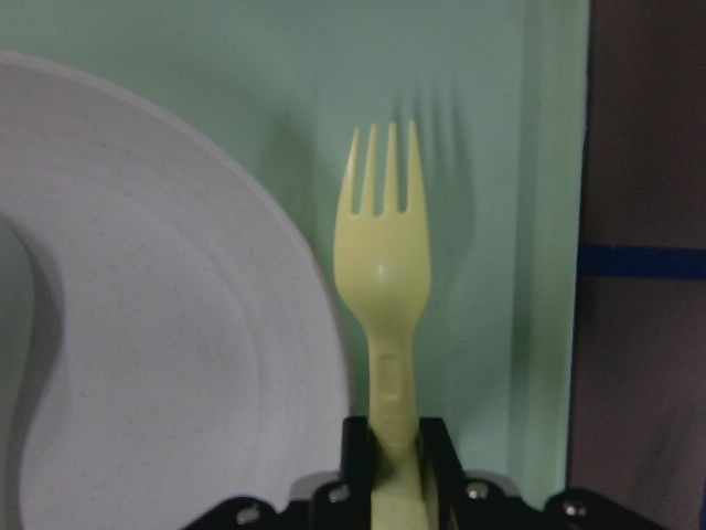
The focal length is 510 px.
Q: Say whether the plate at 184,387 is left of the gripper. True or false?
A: true
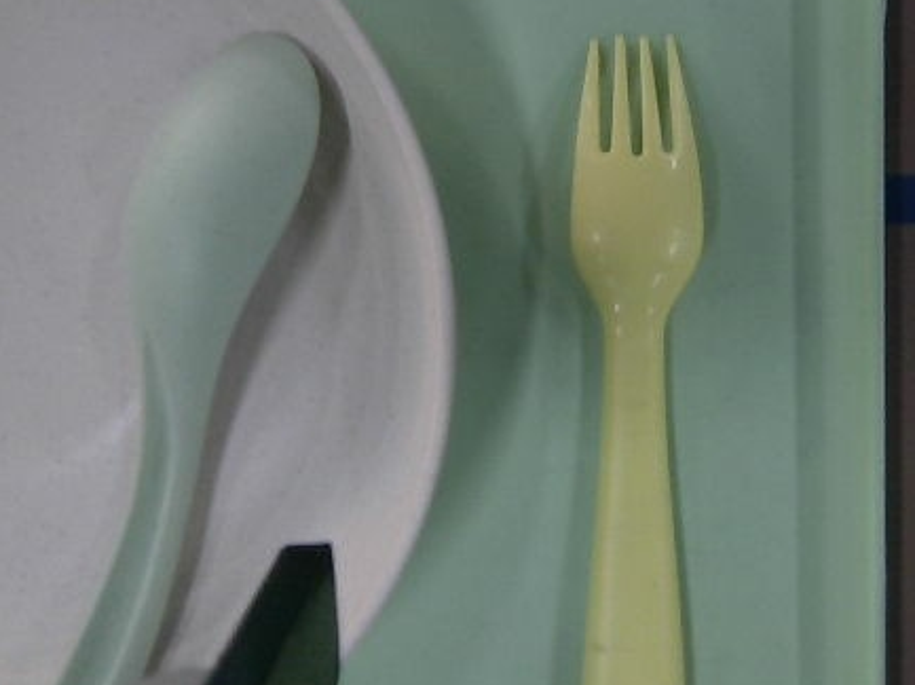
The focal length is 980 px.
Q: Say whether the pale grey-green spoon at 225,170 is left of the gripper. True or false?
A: true
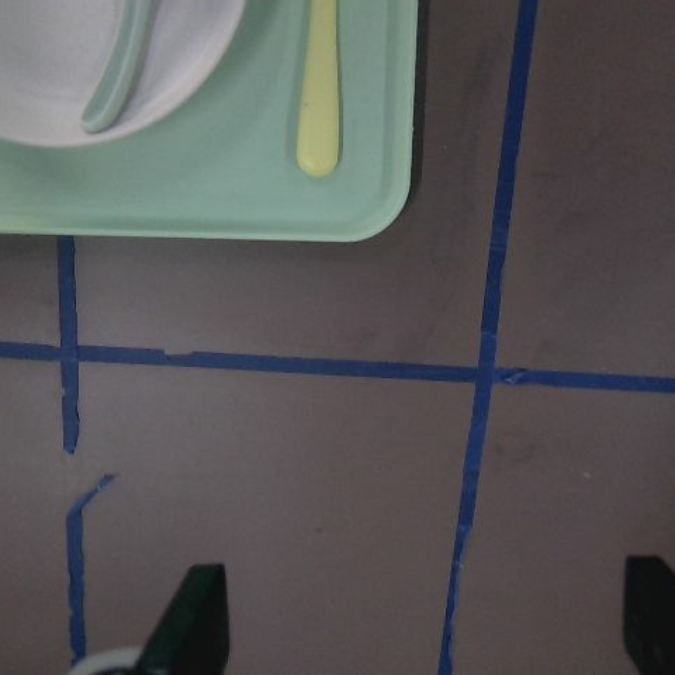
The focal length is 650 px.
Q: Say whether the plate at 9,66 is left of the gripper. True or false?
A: true
